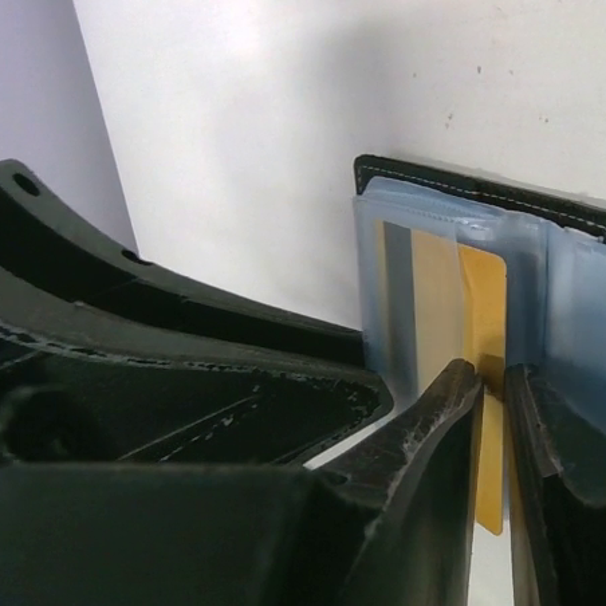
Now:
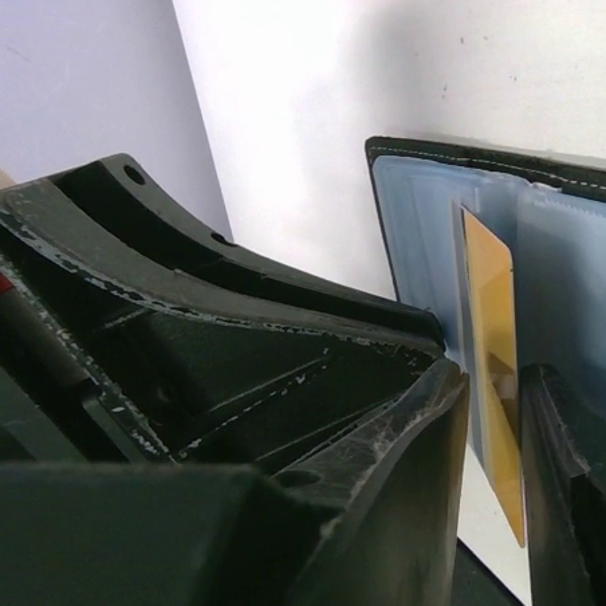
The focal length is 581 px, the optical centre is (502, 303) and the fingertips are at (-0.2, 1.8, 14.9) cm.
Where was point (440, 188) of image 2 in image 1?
[443, 221]
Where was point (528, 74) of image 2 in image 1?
[564, 118]
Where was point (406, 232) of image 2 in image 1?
[393, 263]
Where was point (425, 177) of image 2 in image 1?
[425, 207]
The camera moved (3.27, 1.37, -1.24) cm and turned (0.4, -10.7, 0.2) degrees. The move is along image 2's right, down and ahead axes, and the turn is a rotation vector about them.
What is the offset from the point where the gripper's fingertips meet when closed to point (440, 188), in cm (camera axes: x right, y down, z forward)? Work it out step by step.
Same point in image 1: (443, 221)
Lens distortion: small
With the camera's turn undone = (443, 221) rotated by (-0.4, 10.7, -0.2) degrees = (552, 225)
Disparity in x = 552 - 440 = 112 px
Pixels from centre = 552 - 502 = 50 px
Depth = (focal length · move right - pixels from centre · move ahead) / disparity = (581 · 3.27 - 50 · (-1.24)) / 112 = (1899.87 - (-62)) / 112 = 1961.87 / 112 = 17.5 cm
Right of the camera = (x - centre x) · depth / focal length = (440 - 502) · 17.5 / 581 = -1.9 cm
Down from the camera = (y - centre y) · depth / focal length = (188 - 303) · 17.5 / 581 = -3.5 cm
Offset = (right, down, depth) - fingertips = (-1.9, -3.5, 17.5) - (-0.2, 1.8, 14.9) = (-1.7, -5.3, 2.6) cm
Between the fingers? no
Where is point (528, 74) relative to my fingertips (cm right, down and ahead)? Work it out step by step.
Same point in image 1: (564, 118)
Lens distortion: small
With the camera's turn undone = (564, 118) rotated by (-0.4, 10.7, -0.2) degrees = (676, 115)
Disparity in x = 676 - 528 = 148 px
Pixels from centre = 676 - 502 = 174 px
Depth = (focal length · move right - pixels from centre · move ahead) / disparity = (581 · 3.27 - 174 · (-1.24)) / 148 = (1899.87 - (-215.76)) / 148 = 2115.63 / 148 = 14.3 cm
Right of the camera = (x - centre x) · depth / focal length = (528 - 502) · 14.3 / 581 = 0.6 cm
Down from the camera = (y - centre y) · depth / focal length = (74 - 303) · 14.3 / 581 = -5.6 cm
Offset = (right, down, depth) - fingertips = (0.6, -5.6, 14.3) - (-0.2, 1.8, 14.9) = (0.8, -7.4, -0.6) cm
Between the fingers? no
